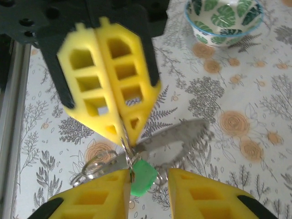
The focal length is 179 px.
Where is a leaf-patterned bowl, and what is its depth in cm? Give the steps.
Position in the image: (214, 34)
Edge pixels: (190, 23), (260, 23)
Size in the image = 260 − 190 = 70 px
Real size ≈ 10.5 cm
Depth = focal length × real size ÷ size in the image = 179 × 10.5 ÷ 70 = 26.9 cm
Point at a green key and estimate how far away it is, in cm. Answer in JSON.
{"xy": [143, 178], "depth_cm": 11.0}
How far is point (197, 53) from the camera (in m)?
0.319
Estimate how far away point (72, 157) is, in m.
0.245
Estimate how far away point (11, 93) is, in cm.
30.4
